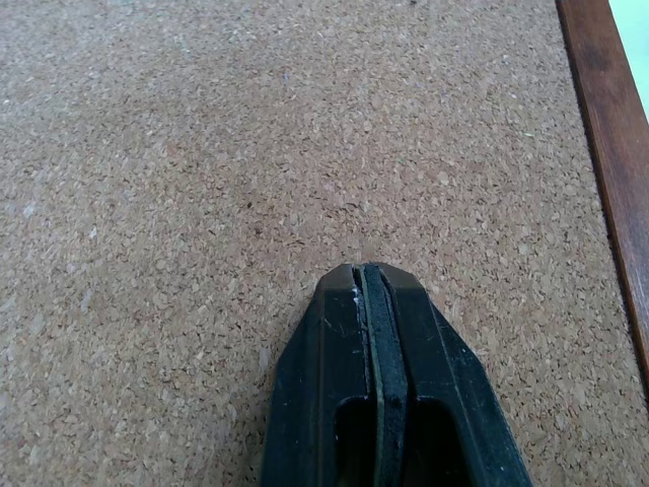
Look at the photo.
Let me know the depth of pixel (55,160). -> 13.4 cm.
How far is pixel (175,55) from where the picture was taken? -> 15.4 cm.
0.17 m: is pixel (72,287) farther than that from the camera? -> No.
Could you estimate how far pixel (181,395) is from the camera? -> 9.7 cm.
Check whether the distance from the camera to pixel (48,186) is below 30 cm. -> Yes.
